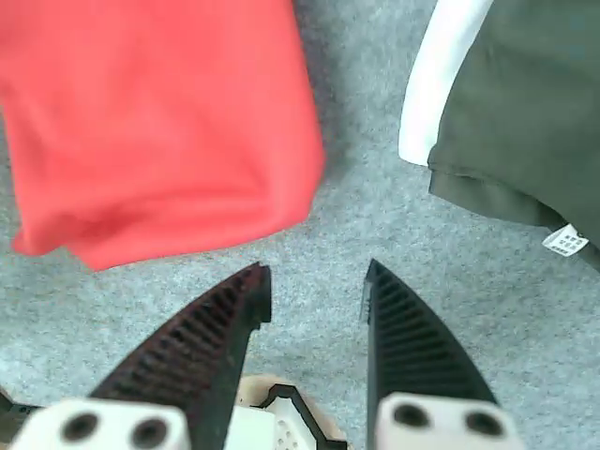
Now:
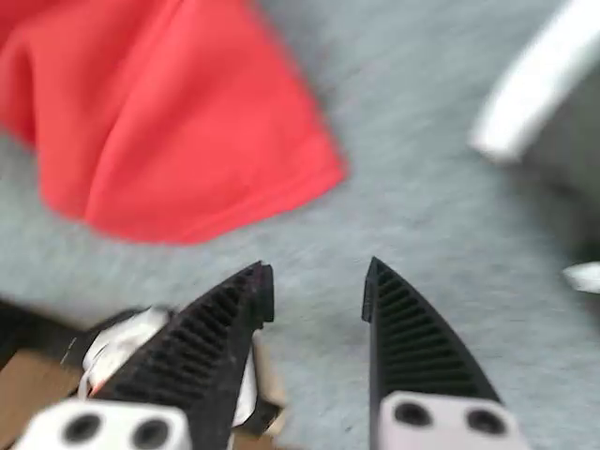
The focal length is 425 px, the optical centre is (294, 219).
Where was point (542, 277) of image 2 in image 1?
[537, 247]
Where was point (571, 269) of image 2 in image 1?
[564, 231]
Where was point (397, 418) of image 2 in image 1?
on the gripper
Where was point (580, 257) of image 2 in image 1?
[545, 226]
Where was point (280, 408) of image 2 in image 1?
[347, 442]
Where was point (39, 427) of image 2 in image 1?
on the gripper
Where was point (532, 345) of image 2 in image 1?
[564, 314]
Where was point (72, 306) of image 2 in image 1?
hidden
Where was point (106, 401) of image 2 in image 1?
on the gripper
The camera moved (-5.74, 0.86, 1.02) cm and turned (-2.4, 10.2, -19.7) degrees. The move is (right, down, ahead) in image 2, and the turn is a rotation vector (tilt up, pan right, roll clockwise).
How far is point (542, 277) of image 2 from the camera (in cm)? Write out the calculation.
Match in image 1: (537, 247)
Lens distortion: small
Without the rotation = (537, 247) rotated by (2.4, -10.2, 19.7) degrees = (427, 290)
Parallax in x = 427 − 542 = -115 px
Pixels from centre = 427 − 294 = 133 px
Depth = (focal length × move right − pixels from centre × move ahead) ÷ parallax = (425 × (-5.74) − 133 × 1.02) ÷ (-115) = (-2439.5 − 135.66) ÷ (-115) = -2575.16 ÷ (-115) = 22.4 cm
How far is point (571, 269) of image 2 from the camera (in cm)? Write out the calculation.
Match in image 1: (564, 231)
Lens distortion: small
Without the rotation = (564, 231) rotated by (2.4, -10.2, 19.7) degrees = (453, 283)
Parallax in x = 453 − 571 = -118 px
Pixels from centre = 453 − 294 = 159 px
Depth = (focal length × move right − pixels from centre × move ahead) ÷ parallax = (425 × (-5.74) − 159 × 1.02) ÷ (-118) = (-2439.5 − 162.18) ÷ (-118) = -2601.68 ÷ (-118) = 22.0 cm
